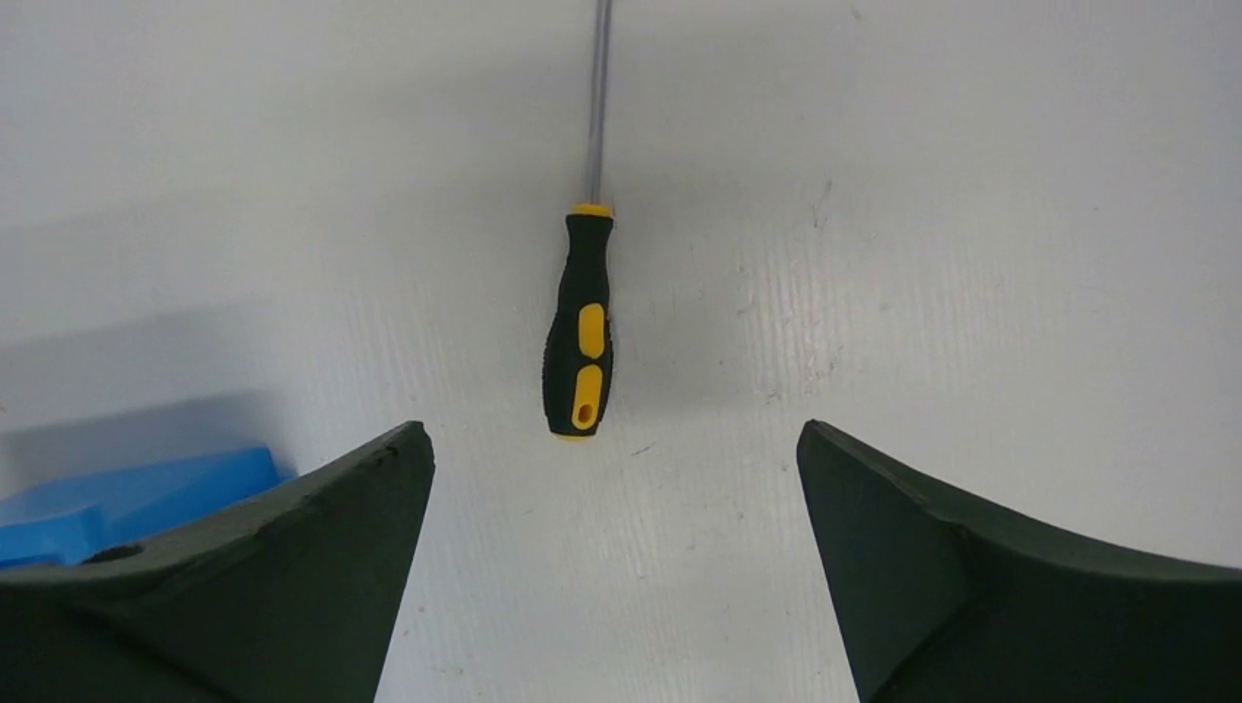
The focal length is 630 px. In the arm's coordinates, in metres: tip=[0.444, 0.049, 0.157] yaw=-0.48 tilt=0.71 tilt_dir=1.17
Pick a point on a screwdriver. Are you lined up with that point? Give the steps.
Screwdriver: pixel (576, 352)
Spot straight below the gripper: (643, 342)
Error right in the picture: about -0.026 m
Error up in the picture: about 0.000 m
Picture right, in the arm's axes = (cos(yaw), sin(yaw)) = (cos(-0.48), sin(-0.48)) = (0.887, -0.462)
Picture up, in the arm's axes = (-sin(yaw), cos(yaw)) = (0.462, 0.887)
Move = error right * picture right + error up * picture up = -0.026 * (0.887, -0.462) + 0.000 * (0.462, 0.887) = (-0.023, 0.012) m
Goal = tip + move = (0.444, 0.049) + (-0.023, 0.012) = (0.421, 0.061) m
Length of the move = sqrt((-0.023)^2 + 0.012^2) = 0.026 m
Lined up (within 0.02 m)? 0.026 >= 0.02, so no
